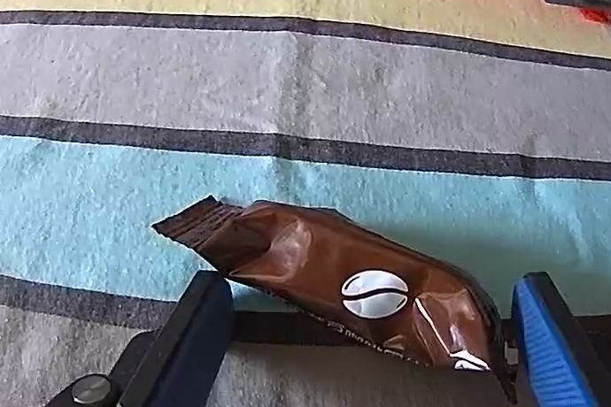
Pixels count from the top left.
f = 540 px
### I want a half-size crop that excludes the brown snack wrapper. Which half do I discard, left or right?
Right.

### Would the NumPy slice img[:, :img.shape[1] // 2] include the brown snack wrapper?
No.

